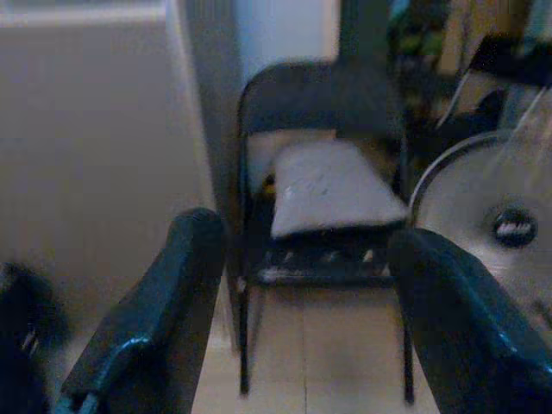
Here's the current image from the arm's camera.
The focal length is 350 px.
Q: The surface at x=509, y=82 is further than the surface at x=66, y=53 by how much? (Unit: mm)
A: 414 mm.
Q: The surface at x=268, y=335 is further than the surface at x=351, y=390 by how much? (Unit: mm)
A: 139 mm.
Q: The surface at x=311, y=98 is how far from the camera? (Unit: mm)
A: 845 mm.
